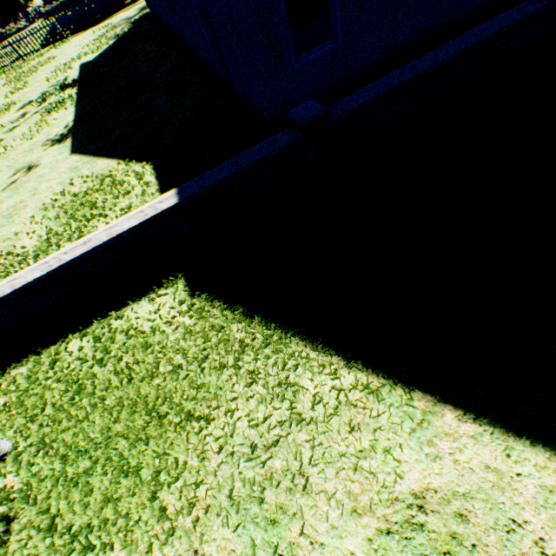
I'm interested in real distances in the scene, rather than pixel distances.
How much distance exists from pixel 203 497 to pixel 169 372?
133cm

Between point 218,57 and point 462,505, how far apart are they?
31.3 feet

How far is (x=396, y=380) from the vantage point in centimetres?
270

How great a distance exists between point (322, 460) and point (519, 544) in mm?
1409

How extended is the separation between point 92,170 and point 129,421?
6.80 metres

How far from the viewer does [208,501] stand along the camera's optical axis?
8.47ft

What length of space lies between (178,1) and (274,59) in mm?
5505

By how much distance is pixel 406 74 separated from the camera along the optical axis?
4105 millimetres

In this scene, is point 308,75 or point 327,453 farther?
point 308,75

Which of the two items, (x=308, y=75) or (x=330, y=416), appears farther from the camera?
(x=308, y=75)

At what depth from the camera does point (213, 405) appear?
3.06 m

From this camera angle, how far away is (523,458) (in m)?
2.17

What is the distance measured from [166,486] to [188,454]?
1.02ft

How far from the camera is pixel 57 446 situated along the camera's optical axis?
126 inches

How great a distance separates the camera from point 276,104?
5.62 m

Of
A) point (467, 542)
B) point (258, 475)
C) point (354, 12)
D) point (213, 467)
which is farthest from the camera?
point (354, 12)

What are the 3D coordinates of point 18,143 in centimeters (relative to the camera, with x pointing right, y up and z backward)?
(-964, 499, -1034)

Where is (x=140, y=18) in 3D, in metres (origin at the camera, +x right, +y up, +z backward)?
(-8.69, 16.37, -17.55)

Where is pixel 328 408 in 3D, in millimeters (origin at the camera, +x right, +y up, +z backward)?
(489, -1258, -2676)

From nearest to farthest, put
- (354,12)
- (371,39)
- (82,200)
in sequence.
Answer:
(354,12) → (371,39) → (82,200)

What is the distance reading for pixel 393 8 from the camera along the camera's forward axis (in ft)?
17.2

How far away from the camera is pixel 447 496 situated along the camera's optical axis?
7.11 ft
